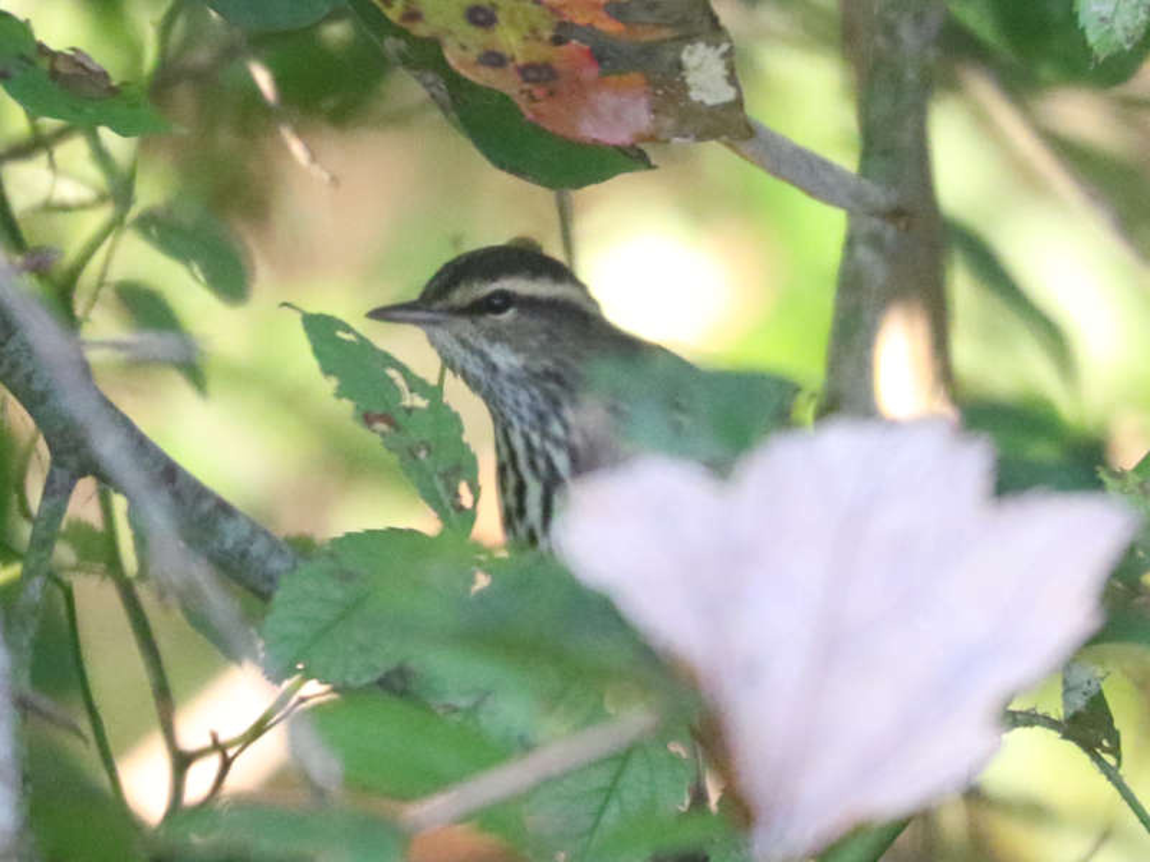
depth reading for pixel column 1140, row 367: 0.415 m
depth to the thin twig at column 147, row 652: 0.296 m
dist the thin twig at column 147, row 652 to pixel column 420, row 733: 0.121 m
